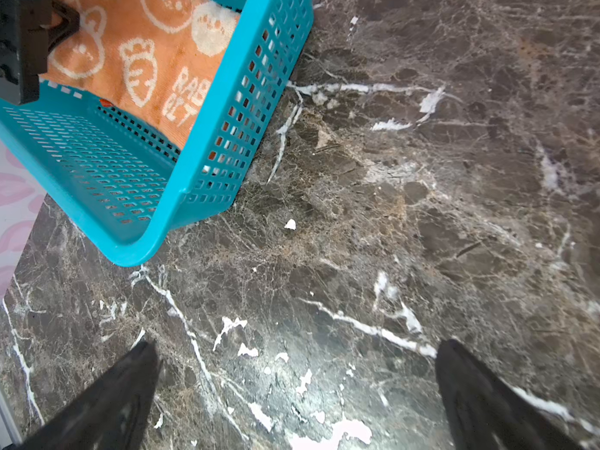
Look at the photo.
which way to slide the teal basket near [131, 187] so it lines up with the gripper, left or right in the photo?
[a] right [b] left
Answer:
[a]
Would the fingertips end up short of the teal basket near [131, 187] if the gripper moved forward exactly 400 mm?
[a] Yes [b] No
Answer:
[b]
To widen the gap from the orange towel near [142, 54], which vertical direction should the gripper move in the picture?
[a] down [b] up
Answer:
[a]
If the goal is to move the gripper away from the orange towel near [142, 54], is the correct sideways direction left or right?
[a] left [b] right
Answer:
[b]
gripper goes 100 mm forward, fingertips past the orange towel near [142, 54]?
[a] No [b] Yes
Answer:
[a]
